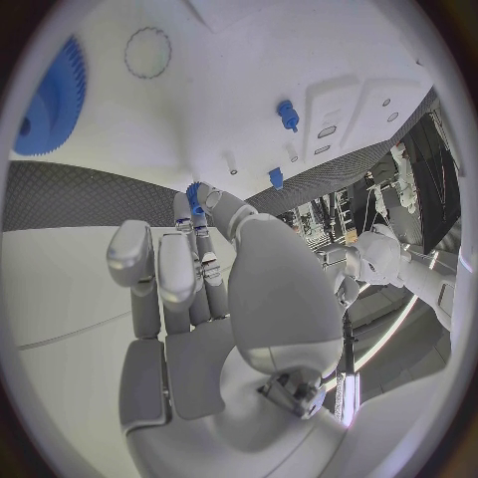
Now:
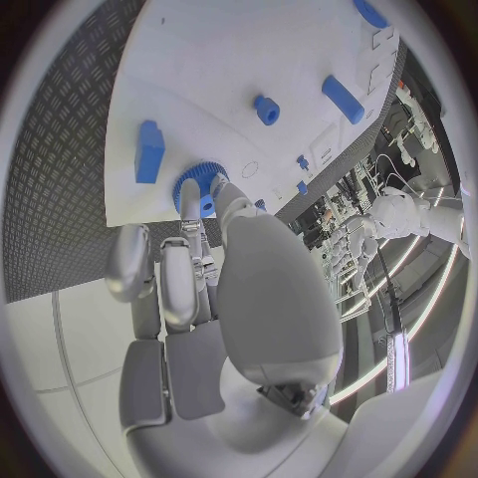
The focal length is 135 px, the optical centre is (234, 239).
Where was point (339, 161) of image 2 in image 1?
[329, 170]
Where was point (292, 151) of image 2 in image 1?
[274, 69]
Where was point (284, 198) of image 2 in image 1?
[247, 185]
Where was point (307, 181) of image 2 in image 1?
[285, 174]
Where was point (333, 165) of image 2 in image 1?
[321, 171]
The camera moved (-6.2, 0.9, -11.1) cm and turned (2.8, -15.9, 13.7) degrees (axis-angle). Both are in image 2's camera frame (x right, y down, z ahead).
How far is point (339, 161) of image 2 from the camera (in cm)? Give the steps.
Same point in image 1: (329, 170)
Lens distortion: too large to triangulate
Depth by eye ≈ 31.1 cm
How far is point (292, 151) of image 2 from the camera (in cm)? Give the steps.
Same point in image 1: (274, 69)
Lens distortion: too large to triangulate
Depth by eye ≈ 16.7 cm
